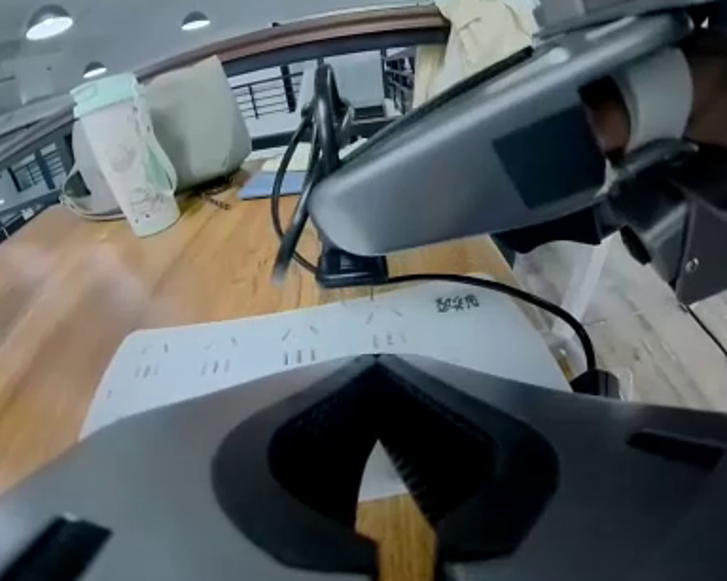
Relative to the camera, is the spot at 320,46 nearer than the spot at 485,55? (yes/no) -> no
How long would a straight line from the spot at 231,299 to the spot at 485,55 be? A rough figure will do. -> 511 millimetres
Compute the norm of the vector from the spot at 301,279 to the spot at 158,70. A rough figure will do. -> 617 millimetres
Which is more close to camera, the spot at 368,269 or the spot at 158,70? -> the spot at 368,269
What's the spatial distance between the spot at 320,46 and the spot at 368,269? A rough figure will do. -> 548 millimetres
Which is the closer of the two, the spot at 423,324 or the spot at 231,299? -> the spot at 423,324
